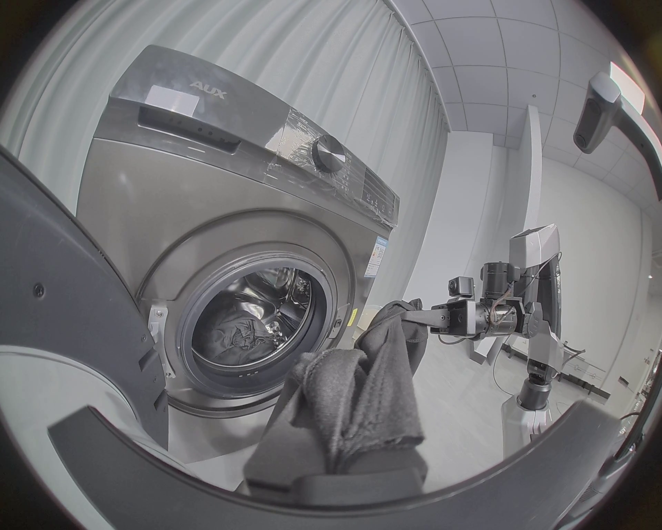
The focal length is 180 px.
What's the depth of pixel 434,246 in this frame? 2.27 m
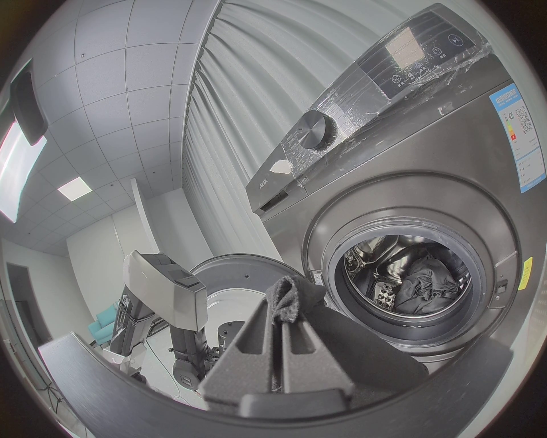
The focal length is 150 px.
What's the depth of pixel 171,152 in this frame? 2.59 m
